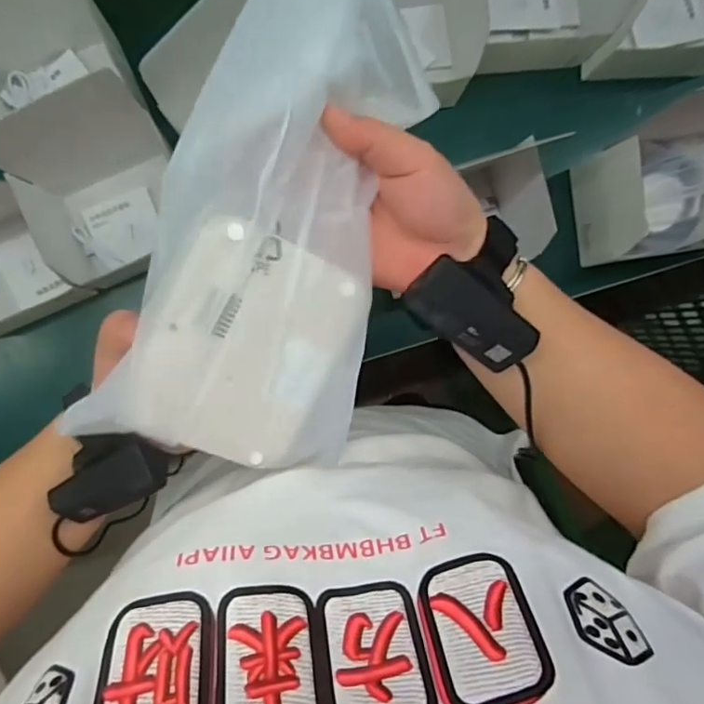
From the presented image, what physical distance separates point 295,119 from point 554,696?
0.26m

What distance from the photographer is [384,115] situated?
0.954 ft

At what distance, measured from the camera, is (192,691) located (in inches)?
7.34

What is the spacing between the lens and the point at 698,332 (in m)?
1.14

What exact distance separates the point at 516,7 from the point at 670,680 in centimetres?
64.6

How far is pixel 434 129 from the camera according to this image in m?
0.66

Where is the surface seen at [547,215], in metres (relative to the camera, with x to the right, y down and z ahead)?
(0.184, -0.132, 0.528)

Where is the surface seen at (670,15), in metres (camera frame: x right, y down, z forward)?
(0.351, -0.378, 0.630)

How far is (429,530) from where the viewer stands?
0.790 ft

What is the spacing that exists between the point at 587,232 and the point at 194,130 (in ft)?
1.62

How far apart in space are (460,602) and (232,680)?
0.305ft

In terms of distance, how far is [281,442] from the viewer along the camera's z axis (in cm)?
30.6

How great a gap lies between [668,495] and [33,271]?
0.63 metres

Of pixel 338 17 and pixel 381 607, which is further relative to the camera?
pixel 338 17

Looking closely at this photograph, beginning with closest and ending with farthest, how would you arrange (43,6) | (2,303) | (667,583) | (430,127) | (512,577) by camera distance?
(512,577) → (667,583) → (43,6) → (2,303) → (430,127)

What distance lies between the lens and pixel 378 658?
207 millimetres

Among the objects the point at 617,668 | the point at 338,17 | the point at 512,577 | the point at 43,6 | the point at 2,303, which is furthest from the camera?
the point at 2,303

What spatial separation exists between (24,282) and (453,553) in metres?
0.57

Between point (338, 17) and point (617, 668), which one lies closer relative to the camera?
point (617, 668)

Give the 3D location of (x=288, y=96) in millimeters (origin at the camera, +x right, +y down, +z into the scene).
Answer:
(-32, -123, 252)

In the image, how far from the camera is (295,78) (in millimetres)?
251

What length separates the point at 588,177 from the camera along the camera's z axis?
0.60 metres

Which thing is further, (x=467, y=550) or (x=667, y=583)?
(x=667, y=583)
